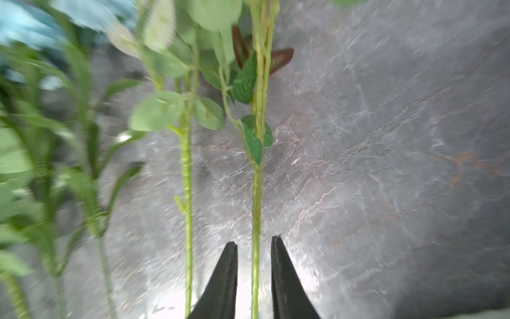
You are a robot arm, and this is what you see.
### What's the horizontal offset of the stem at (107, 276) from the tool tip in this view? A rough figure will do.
Left: 122mm

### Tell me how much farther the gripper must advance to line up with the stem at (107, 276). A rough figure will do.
Approximately 28mm

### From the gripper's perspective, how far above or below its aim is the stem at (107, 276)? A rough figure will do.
Down: 65mm

